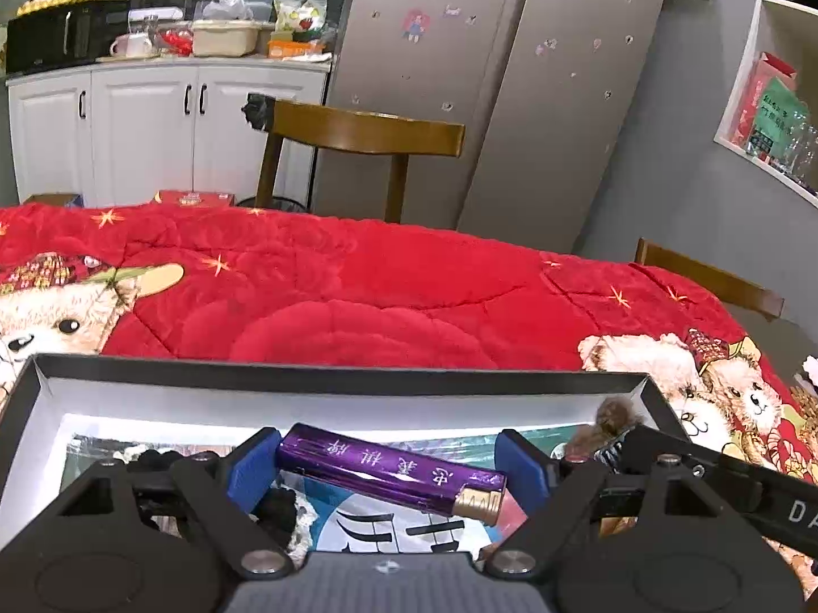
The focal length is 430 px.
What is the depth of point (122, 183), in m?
1.334
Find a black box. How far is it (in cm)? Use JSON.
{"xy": [300, 370], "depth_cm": 17.1}
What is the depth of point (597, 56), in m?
0.956
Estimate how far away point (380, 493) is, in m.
0.133
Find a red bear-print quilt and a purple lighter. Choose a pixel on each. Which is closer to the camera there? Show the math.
Red bear-print quilt: pixel (344, 302), depth ≈ 27.3 cm
Purple lighter: pixel (390, 472), depth ≈ 13.3 cm
Compare the depths: 13.3 < 27.3
Closer: purple lighter
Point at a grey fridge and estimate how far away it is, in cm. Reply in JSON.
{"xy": [504, 92], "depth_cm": 102.9}
